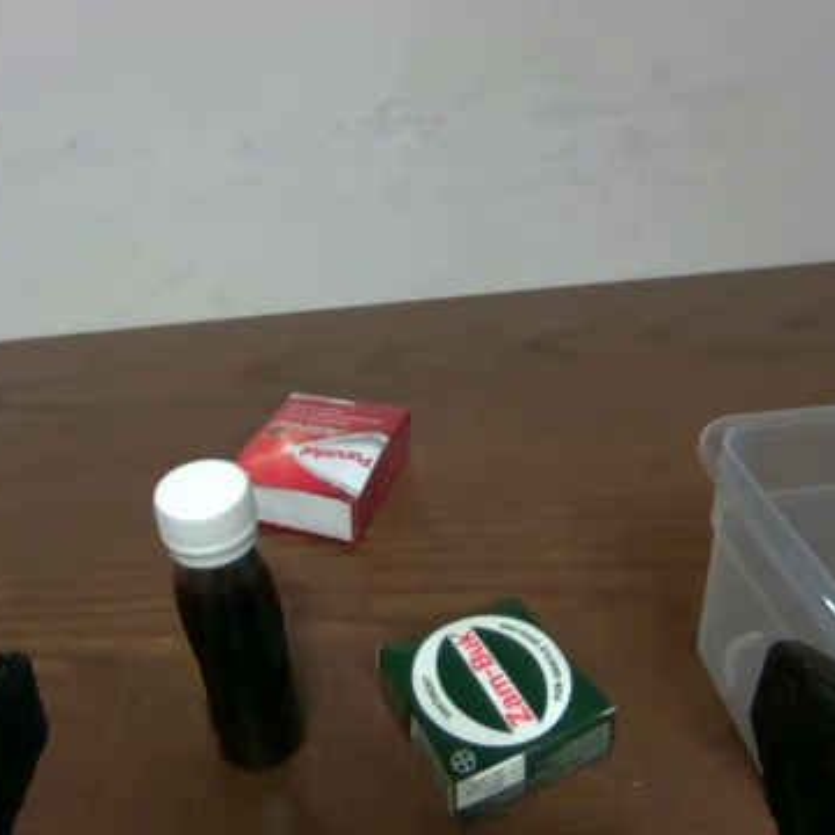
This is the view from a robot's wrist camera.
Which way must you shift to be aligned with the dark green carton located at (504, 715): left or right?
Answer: Right.
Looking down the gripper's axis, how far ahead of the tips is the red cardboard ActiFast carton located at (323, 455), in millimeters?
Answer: About 259 mm.
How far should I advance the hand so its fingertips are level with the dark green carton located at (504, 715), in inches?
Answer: About 4.4 in.
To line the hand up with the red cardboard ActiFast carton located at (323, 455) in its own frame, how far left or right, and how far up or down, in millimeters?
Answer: 28 mm to the left, 110 mm down.
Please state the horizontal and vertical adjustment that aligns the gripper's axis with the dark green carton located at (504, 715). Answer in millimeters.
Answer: 42 mm to the right, 127 mm down.
